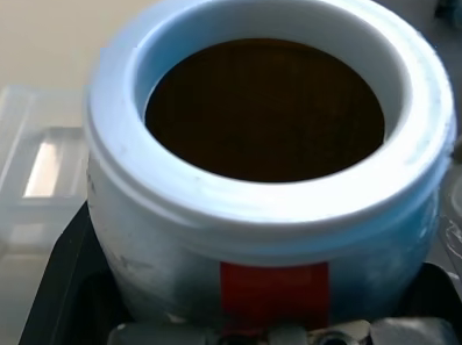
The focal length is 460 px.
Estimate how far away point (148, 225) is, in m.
0.061
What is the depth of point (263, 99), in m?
0.092
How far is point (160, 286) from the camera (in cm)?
6.8
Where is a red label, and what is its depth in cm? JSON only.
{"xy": [262, 297], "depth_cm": 6.3}
